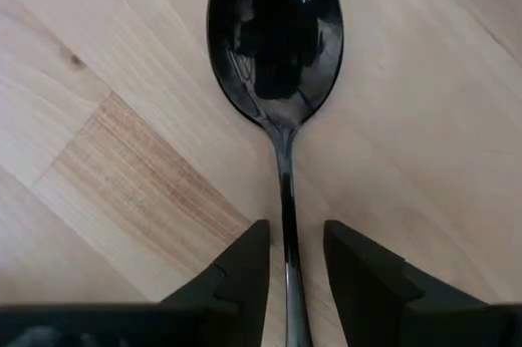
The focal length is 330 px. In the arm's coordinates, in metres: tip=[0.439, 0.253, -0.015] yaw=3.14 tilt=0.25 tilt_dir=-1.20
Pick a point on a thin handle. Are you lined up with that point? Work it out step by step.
Thin handle: pixel (288, 213)
Where the gripper would land: (305, 232)
Gap right in the image: about -0.005 m
Gap up in the image: about 0.008 m
Image right, in the arm's axes = (cos(yaw), sin(yaw)) = (cos(3.14), sin(3.14)) = (-1.000, 0.002)
Image up, in the arm's axes = (-sin(yaw), cos(yaw)) = (-0.002, -1.000)
Move = gap right * image right + gap up * image up = -0.005 * (-1.000, 0.002) + 0.008 * (-0.002, -1.000) = (0.005, -0.008) m
New position = tip + move = (0.439, 0.253) + (0.005, -0.008) = (0.444, 0.245) m
Length of the move = sqrt(0.005^2 + (-0.008)^2) = 0.009 m
Lined up (within 0.02 m)? 0.009 < 0.02, so yes
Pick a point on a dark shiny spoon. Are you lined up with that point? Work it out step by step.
Dark shiny spoon: pixel (275, 56)
Where the gripper would land: (305, 232)
Gap right in the image: about -0.009 m
Gap up in the image: about 0.055 m
Image right, in the arm's axes = (cos(yaw), sin(yaw)) = (cos(3.14), sin(3.14)) = (-1.000, 0.002)
Image up, in the arm's axes = (-sin(yaw), cos(yaw)) = (-0.002, -1.000)
Move = gap right * image right + gap up * image up = -0.009 * (-1.000, 0.002) + 0.055 * (-0.002, -1.000) = (0.009, -0.055) m
New position = tip + move = (0.439, 0.253) + (0.009, -0.055) = (0.448, 0.198) m
Length of the move = sqrt(0.009^2 + (-0.055)^2) = 0.056 m
Lined up (within 0.02 m)? 0.056 >= 0.02, so no
